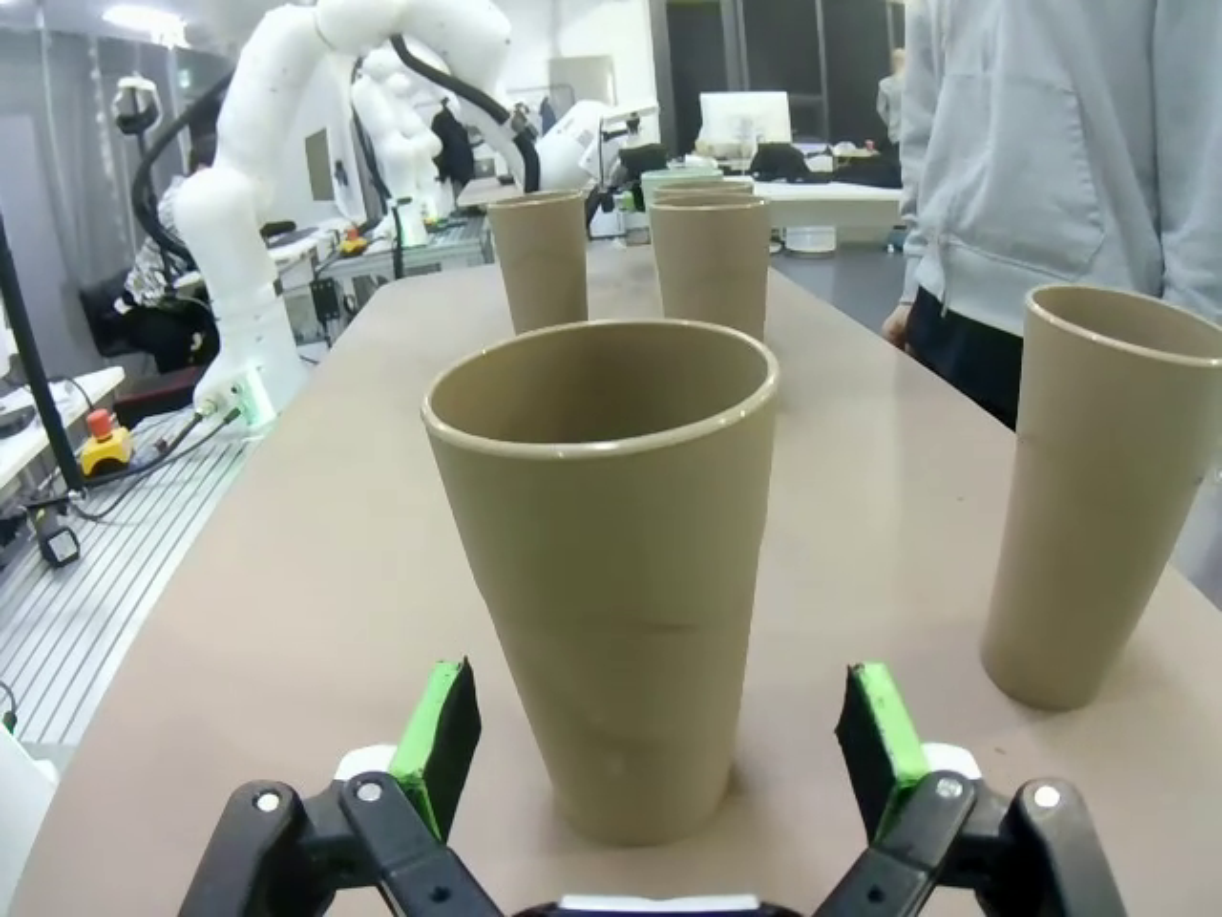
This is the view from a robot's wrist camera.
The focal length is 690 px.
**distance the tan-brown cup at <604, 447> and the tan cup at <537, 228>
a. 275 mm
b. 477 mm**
b

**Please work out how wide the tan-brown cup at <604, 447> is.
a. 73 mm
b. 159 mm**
a

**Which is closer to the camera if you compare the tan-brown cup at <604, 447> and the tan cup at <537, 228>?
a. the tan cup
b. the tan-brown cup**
b

